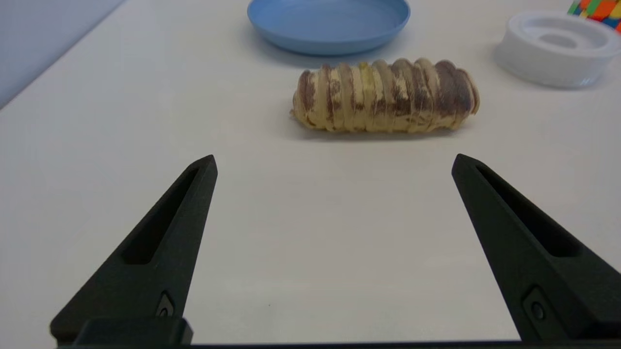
Q1. gripper aperture needed for the striped bread loaf seen at (385, 96)?
A1. 6.0 cm

Q2. How big is the striped bread loaf seen at (385, 96) along its longest side?
A2. 15.1 cm

Q3. Can you tell how far the striped bread loaf seen at (385, 96) is from the camera?
A3. 23.9 cm

